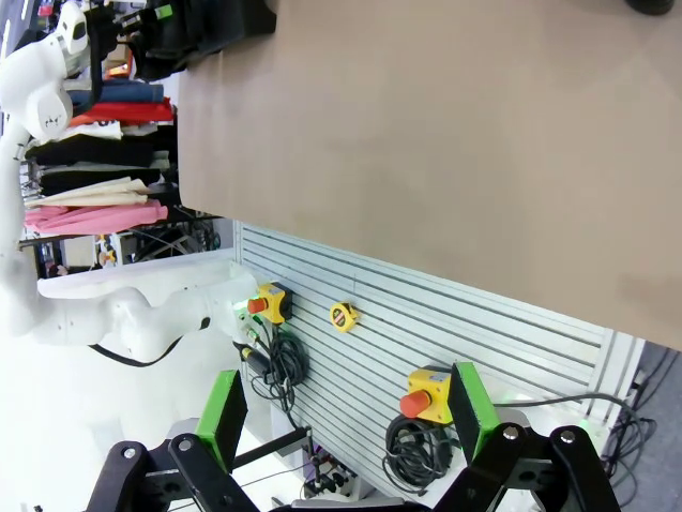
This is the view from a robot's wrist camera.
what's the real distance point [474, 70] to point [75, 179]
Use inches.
Approx. 74.8 inches

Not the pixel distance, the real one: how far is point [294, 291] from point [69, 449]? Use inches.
Approx. 69.4 inches

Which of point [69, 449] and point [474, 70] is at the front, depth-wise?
Point [474, 70]

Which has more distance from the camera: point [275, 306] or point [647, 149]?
Point [275, 306]

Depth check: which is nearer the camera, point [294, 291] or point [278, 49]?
Point [278, 49]

